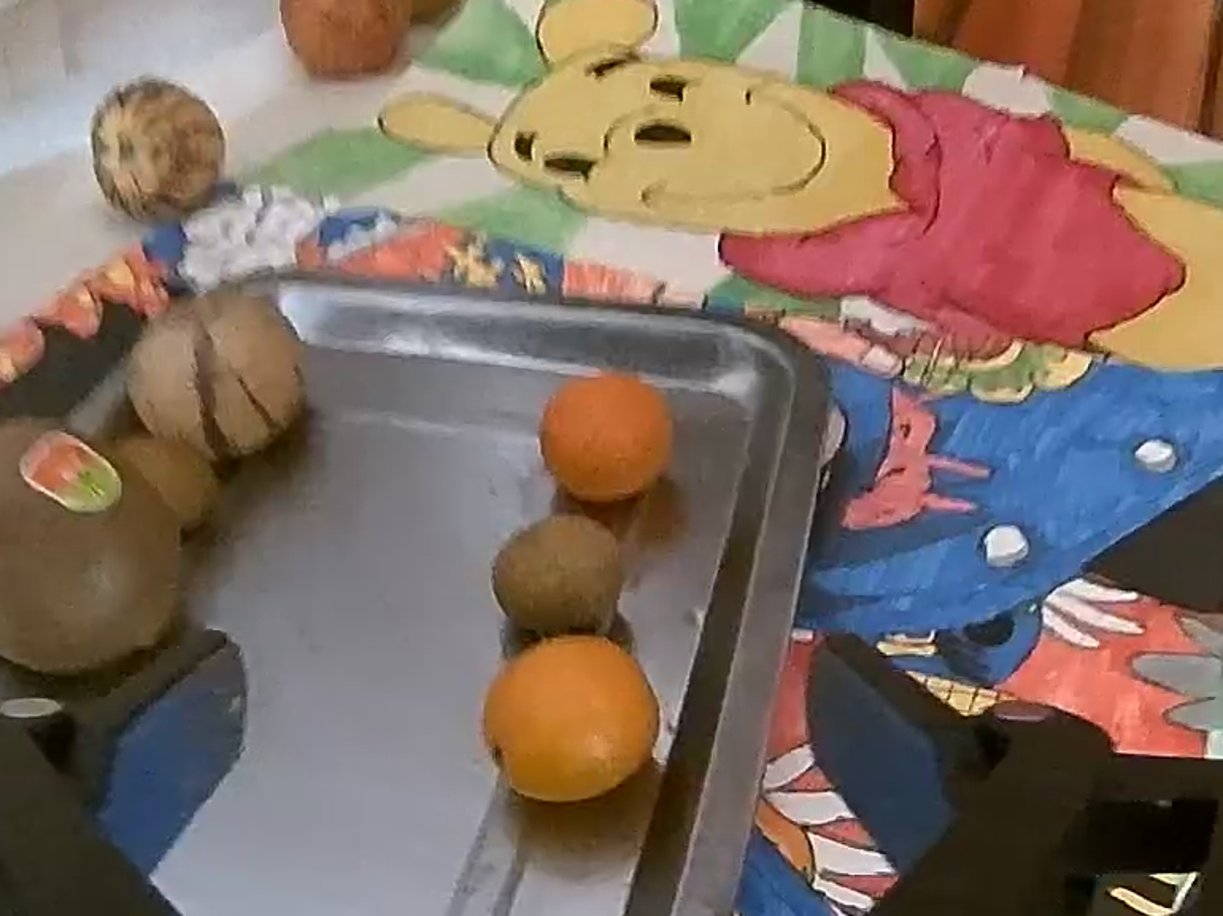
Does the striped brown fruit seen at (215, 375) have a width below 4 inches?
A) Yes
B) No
A) Yes
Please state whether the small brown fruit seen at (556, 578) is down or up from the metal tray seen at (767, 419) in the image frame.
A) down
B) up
A) down
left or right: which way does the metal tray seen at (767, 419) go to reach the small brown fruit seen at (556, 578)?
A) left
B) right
A) left
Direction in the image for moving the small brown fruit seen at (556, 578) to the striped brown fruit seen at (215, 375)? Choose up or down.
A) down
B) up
B) up
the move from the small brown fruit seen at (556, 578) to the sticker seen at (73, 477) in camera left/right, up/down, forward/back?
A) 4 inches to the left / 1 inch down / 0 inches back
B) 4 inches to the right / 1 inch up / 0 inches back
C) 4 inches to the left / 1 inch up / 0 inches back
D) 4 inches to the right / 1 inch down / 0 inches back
C) 4 inches to the left / 1 inch up / 0 inches back
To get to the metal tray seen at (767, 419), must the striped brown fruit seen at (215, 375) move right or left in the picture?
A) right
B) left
A) right
